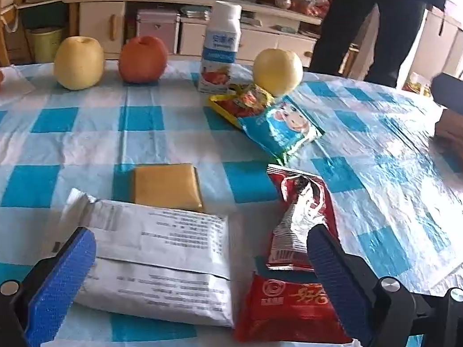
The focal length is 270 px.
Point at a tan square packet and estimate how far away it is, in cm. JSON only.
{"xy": [167, 186], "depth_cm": 23.8}
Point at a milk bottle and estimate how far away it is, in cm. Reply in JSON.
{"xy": [221, 53], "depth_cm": 36.5}
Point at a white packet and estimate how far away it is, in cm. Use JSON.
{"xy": [157, 260], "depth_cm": 17.0}
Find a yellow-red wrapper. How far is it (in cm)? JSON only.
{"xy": [237, 102], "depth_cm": 34.3}
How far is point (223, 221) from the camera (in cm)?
21.7
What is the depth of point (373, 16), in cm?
132.9
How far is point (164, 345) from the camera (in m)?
0.141
